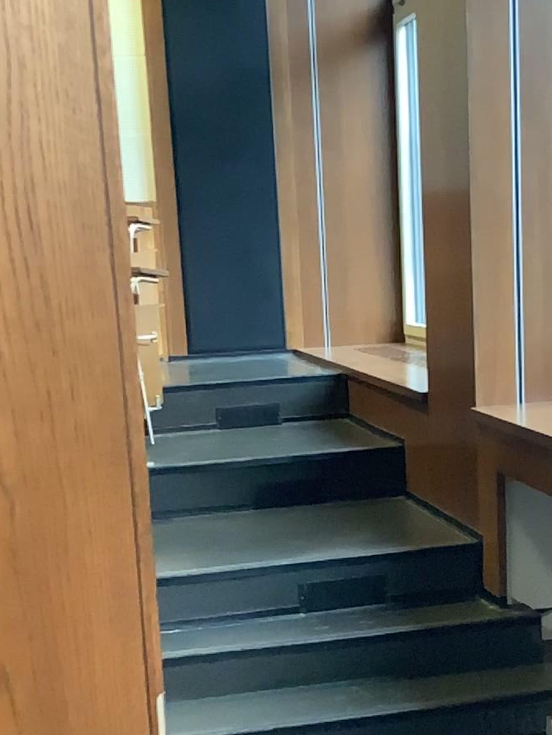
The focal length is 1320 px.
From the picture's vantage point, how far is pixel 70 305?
1206mm

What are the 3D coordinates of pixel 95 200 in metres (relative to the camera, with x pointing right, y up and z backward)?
(-0.16, 0.15, -1.20)

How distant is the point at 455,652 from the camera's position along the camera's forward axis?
13.5 feet

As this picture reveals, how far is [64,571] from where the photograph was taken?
124 cm

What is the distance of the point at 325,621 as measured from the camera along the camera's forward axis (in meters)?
4.28

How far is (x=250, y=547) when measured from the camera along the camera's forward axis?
482cm

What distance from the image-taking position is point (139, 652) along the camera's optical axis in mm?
1279

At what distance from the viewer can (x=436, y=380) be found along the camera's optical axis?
4.60 meters

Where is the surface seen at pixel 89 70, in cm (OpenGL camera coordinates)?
(-16, 26, -119)

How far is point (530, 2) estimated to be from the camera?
440 centimetres

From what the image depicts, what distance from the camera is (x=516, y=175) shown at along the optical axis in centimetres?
442
